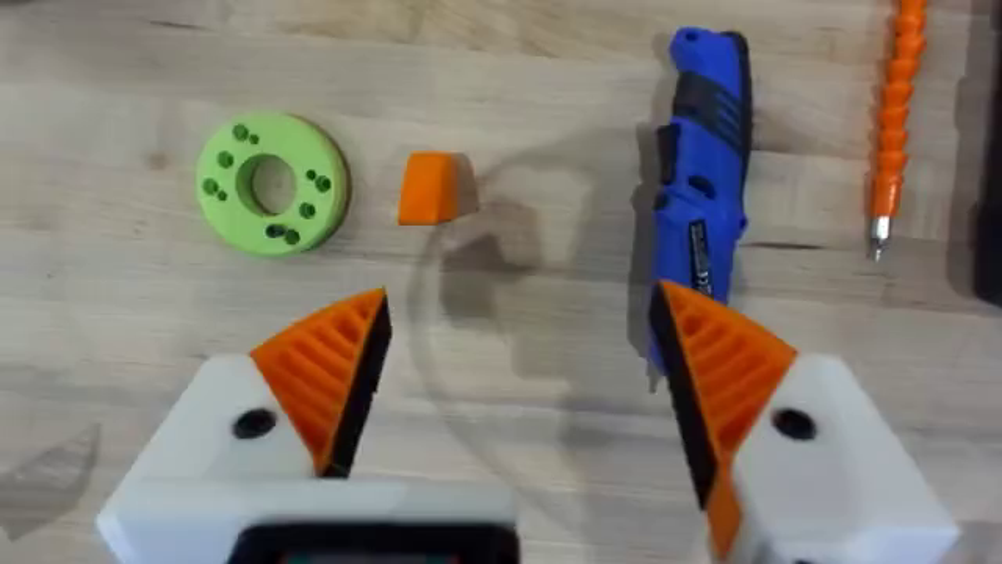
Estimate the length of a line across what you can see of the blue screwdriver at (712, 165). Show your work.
Real size ≈ 5.0 cm
Edge pixels: (657, 162), (746, 167)
Apparent size = sqrt((746 - 657)^2 + (167 - 162)^2) = 89 px
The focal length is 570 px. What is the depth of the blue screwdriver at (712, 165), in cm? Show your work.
Distance from the camera = focal length * real size / apparent size = 570 * 5.0 / 89 = 32.0 cm
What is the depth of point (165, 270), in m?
0.376
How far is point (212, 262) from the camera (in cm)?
37.5
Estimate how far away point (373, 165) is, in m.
0.365
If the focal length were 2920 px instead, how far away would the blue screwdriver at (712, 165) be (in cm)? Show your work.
Distance from the camera = focal length * real size / apparent size = 2920 * 5.0 / 89 = 164.0 cm
